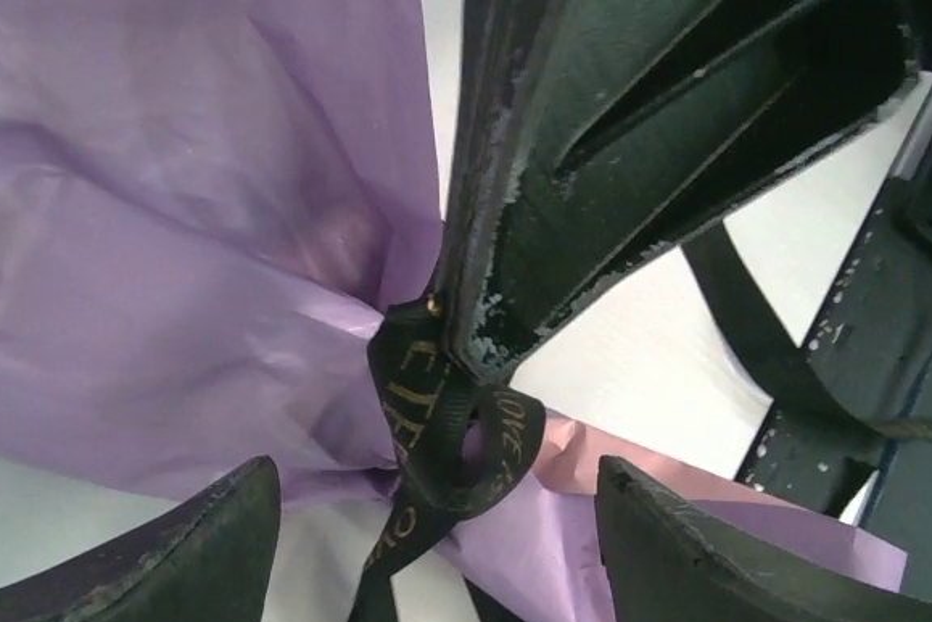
[request] Cropping away the half of the image without the part of the lilac paper near (100, 192), which half would be kept, left or right?
[reply] left
[request] To tow the lilac paper near (100, 192) further from the centre of the photo, which side of it should the rope be tied to, left or right?
[reply] left
